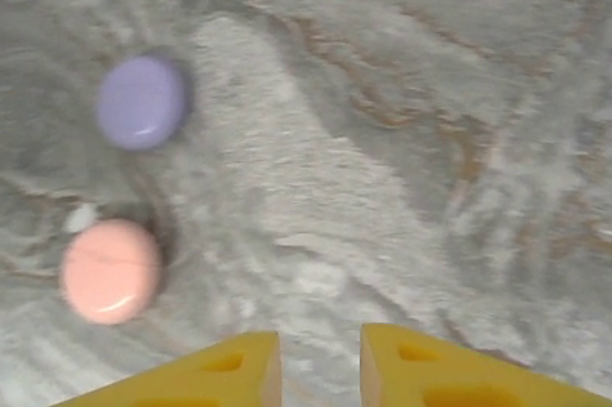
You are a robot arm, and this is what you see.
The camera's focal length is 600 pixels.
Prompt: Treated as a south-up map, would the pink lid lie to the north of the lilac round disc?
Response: yes

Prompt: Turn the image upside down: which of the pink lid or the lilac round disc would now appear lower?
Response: the lilac round disc

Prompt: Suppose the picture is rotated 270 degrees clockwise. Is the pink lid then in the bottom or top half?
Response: bottom

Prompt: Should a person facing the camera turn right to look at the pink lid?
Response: yes

